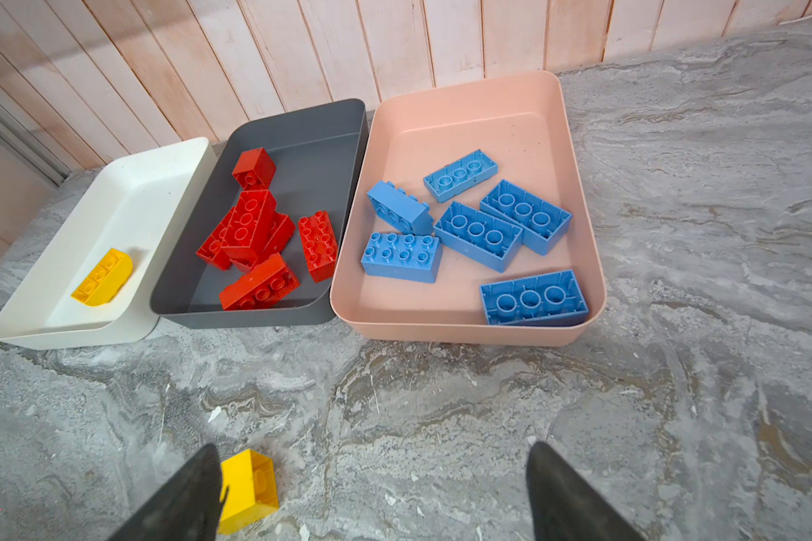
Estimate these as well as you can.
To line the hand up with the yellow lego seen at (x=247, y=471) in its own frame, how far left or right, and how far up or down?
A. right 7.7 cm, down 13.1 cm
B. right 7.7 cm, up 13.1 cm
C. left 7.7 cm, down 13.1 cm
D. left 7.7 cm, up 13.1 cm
C
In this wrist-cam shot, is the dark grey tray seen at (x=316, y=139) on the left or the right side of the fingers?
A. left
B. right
A
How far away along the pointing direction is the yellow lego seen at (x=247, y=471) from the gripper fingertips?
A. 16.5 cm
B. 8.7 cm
B
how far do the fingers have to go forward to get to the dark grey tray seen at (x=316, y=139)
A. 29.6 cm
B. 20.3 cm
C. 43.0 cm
C
